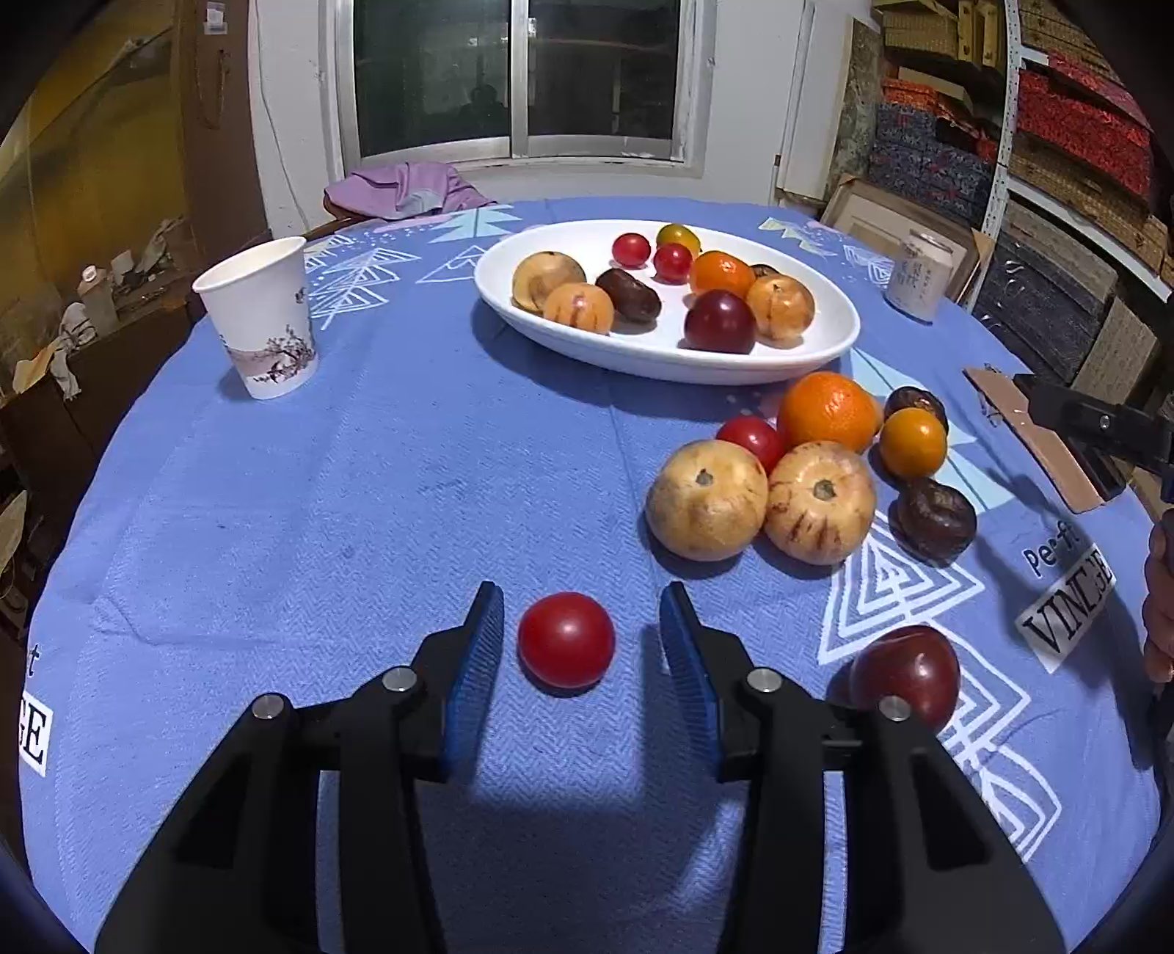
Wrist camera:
<question>Before I do anything, I need to know how wide the red tomato is. In centimetres, please. Answer in JSON.</question>
<answer>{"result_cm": 3}</answer>
<question>Report the depth value at the white oval plate. In centimetres, please. Answer in JSON.</question>
<answer>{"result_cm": 19}</answer>
<question>Depth-wise, the red tomato or the paper cup: which comes first? Answer in JSON.</question>
<answer>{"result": "red tomato"}</answer>
<question>Give me the range from the camera to the dark red plum. In centimetres, please. Answer in JSON.</question>
<answer>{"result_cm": 9}</answer>
